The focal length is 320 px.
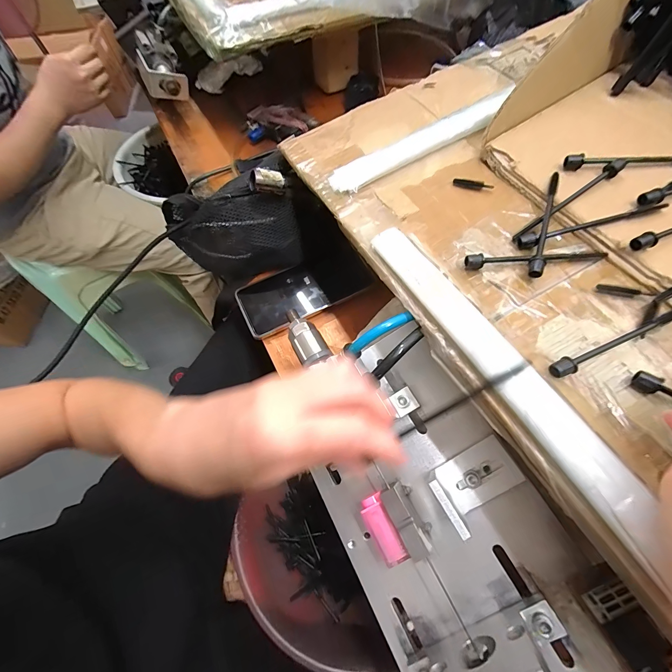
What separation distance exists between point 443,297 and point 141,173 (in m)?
0.957

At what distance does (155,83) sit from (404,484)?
672mm

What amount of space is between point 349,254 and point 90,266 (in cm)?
64.5

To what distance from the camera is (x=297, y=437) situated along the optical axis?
14.3 centimetres

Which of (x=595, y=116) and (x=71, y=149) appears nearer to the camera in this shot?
(x=595, y=116)

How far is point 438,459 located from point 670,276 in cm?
20.7

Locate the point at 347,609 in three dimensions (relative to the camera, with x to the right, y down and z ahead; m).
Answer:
(0.016, 0.401, 0.465)

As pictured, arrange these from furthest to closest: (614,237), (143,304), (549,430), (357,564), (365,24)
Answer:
(143,304), (365,24), (357,564), (614,237), (549,430)

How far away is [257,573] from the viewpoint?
459 mm

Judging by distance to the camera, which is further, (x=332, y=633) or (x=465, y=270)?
(x=332, y=633)

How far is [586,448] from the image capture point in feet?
0.555

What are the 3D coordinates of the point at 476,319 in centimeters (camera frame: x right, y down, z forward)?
(9.3, -1.1, 21.0)

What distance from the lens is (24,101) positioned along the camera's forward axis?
53.7 centimetres

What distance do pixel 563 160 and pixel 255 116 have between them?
0.479 m

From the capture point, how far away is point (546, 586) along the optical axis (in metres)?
0.222

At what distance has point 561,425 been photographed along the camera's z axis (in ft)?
0.577

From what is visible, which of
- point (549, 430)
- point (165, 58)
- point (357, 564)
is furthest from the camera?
point (165, 58)

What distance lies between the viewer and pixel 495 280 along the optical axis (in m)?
0.236

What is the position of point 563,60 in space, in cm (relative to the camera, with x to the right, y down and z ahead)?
(19.6, -23.8, 27.3)

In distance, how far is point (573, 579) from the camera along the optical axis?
220 mm

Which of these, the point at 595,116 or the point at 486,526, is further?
the point at 595,116

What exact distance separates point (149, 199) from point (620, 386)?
0.920 meters

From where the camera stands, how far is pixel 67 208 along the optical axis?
67.7cm
